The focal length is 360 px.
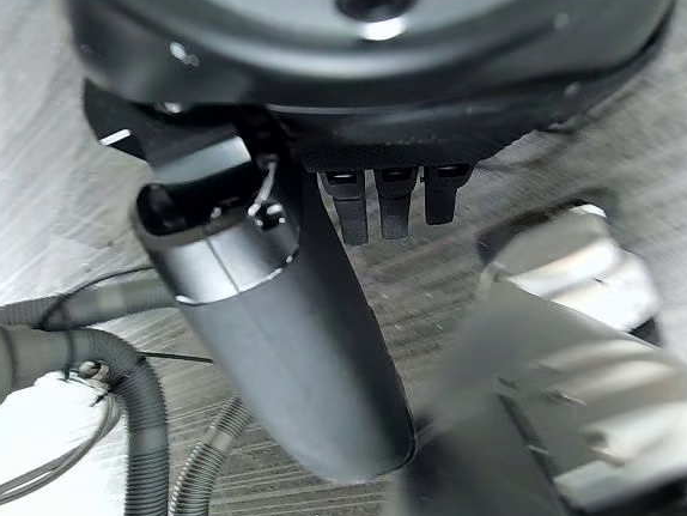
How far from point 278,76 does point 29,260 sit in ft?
4.767

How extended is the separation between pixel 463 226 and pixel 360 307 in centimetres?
55.5

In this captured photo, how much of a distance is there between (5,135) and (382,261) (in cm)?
123.0

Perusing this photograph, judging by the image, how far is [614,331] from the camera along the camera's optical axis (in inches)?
6.29

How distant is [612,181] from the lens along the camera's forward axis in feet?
1.657

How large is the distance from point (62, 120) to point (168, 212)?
122.4 centimetres

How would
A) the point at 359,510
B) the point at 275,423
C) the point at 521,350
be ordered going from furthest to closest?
the point at 359,510 → the point at 521,350 → the point at 275,423

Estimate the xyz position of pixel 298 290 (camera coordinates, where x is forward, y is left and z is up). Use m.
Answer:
(0.069, 0.009, -0.006)

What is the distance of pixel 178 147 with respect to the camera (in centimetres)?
6.2

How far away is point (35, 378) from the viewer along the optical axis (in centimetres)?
31.0

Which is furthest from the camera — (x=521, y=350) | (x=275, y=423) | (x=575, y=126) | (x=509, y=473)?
(x=575, y=126)

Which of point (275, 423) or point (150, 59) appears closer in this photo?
point (150, 59)

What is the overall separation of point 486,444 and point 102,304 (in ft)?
1.281

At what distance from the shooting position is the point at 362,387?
0.277 ft

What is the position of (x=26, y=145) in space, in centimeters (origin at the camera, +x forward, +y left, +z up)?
(107.7, 91.0, 32.2)

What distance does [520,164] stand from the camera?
55.5 centimetres

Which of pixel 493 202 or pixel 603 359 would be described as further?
pixel 493 202

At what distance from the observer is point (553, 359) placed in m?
0.154

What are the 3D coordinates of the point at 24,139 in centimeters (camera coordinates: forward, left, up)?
(107.7, 91.7, 33.9)

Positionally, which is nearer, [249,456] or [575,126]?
[575,126]

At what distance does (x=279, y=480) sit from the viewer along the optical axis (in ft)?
2.704

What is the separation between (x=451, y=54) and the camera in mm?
48

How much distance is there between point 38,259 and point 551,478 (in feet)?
4.640
